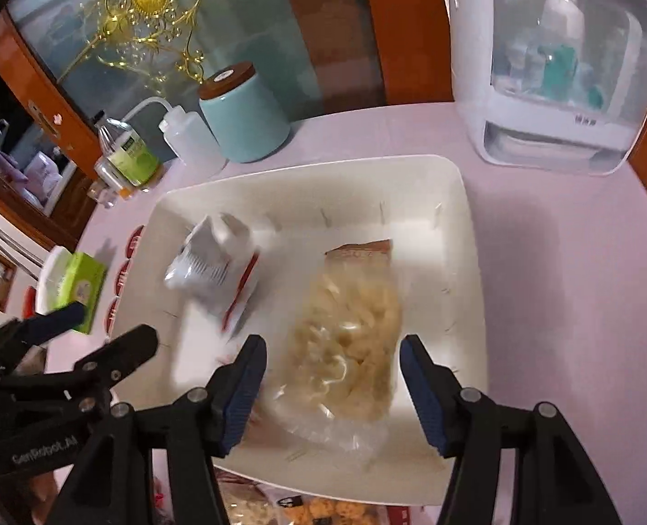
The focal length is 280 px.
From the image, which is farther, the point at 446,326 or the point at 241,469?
the point at 446,326

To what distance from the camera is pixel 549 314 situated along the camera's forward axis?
0.196 metres

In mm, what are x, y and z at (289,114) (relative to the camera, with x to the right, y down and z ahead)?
(-64, -272, 463)

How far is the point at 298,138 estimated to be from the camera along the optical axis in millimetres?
399

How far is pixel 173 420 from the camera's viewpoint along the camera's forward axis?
66 millimetres

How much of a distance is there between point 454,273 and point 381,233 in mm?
92

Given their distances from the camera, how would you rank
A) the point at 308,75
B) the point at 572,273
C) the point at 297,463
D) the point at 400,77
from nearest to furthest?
the point at 297,463
the point at 572,273
the point at 400,77
the point at 308,75

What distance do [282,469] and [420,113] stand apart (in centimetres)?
46.0

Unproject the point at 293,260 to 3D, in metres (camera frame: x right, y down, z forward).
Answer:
(-0.031, -0.002, 0.292)

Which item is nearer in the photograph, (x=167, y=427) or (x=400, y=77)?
(x=167, y=427)

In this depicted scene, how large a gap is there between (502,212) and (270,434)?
321mm

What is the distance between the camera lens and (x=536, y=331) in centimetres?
19.4

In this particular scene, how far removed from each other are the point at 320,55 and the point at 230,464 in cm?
51.7

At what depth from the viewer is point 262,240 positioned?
315 millimetres

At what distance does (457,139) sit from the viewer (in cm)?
32.0

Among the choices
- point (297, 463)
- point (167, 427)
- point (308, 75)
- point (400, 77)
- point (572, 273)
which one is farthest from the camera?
point (308, 75)

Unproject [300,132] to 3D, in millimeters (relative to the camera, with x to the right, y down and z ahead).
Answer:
(-37, -203, 405)

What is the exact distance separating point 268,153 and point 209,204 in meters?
0.144

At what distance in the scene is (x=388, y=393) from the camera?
0.188 metres

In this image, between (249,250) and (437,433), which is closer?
(437,433)

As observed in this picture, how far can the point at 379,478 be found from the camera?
0.466 feet

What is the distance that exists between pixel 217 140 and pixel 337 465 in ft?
1.432

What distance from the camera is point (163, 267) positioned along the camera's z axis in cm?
28.4
